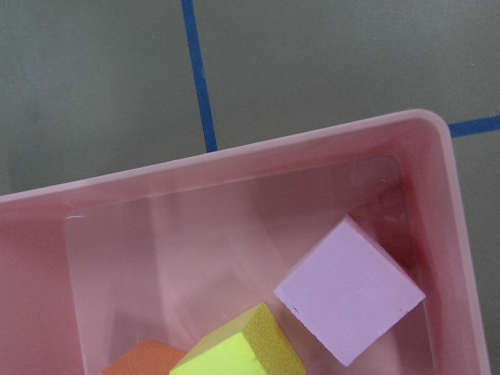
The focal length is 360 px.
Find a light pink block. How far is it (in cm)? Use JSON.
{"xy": [348, 291], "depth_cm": 21.5}
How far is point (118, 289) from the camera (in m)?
0.34
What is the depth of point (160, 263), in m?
0.32
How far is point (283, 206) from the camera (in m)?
0.29
